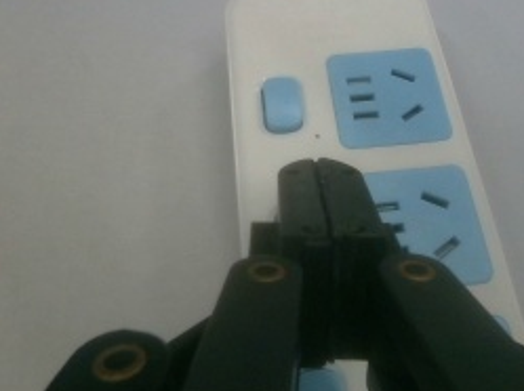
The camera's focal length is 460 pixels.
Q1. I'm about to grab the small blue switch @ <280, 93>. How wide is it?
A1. 12 mm

